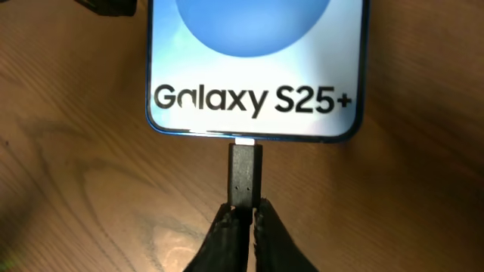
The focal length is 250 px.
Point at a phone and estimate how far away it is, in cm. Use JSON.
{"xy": [255, 72], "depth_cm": 7.6}
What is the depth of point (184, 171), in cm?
27.3
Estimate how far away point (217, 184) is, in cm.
26.5
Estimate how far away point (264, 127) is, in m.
0.077
